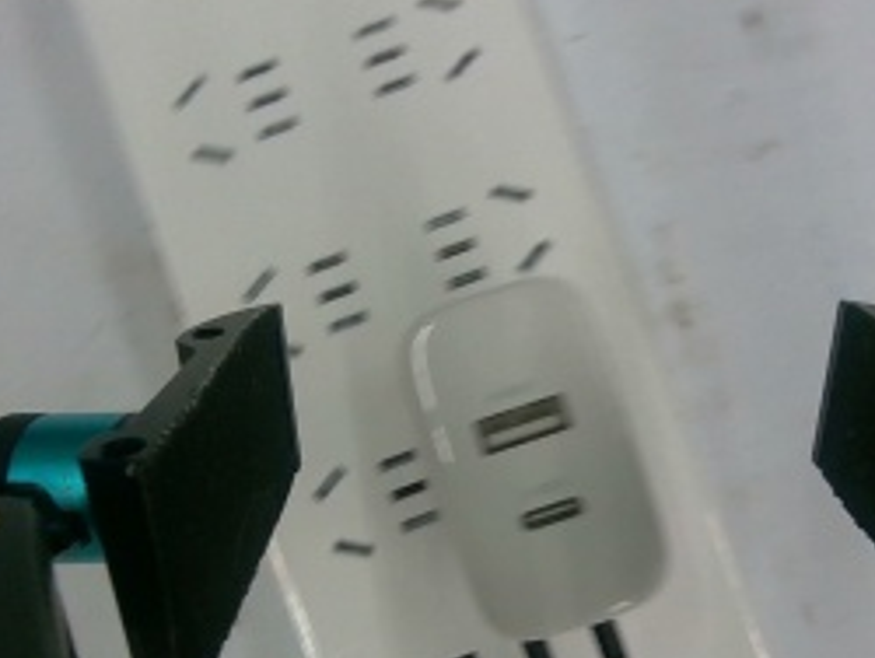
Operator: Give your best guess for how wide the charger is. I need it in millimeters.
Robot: That'd be about 40 mm.
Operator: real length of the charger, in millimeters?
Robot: I'd put the charger at 69 mm.
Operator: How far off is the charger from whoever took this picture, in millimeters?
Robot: Maybe 151 mm.
